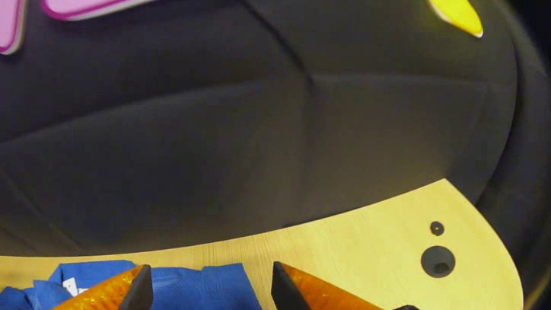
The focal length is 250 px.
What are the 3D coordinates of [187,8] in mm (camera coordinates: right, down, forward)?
(-54, -126, 143)

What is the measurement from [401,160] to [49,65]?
0.423 m

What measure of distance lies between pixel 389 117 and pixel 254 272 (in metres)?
0.269

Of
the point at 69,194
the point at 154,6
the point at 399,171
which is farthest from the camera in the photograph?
the point at 399,171

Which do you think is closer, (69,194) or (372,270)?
(69,194)

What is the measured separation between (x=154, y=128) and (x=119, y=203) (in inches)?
4.87

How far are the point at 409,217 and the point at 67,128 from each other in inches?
18.25

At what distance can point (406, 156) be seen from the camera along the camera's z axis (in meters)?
0.320

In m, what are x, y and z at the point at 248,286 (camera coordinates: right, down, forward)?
(-0.023, 0.174, 0.247)

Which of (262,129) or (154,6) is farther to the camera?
(262,129)

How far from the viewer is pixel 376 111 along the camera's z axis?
254mm

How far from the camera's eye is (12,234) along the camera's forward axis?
0.202m

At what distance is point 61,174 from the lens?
0.185 m

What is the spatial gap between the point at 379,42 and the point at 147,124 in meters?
0.242

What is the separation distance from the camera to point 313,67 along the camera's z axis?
203 mm

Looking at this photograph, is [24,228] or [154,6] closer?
[154,6]

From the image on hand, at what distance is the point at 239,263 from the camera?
0.282 m

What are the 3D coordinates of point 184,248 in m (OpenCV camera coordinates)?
(-0.126, 0.154, 0.310)

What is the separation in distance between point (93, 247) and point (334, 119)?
0.388 metres

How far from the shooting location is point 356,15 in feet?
0.599

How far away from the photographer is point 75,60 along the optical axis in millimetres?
132

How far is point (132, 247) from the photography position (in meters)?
0.288

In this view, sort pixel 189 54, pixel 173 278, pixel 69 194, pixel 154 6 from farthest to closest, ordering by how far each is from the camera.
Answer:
pixel 173 278 → pixel 69 194 → pixel 189 54 → pixel 154 6
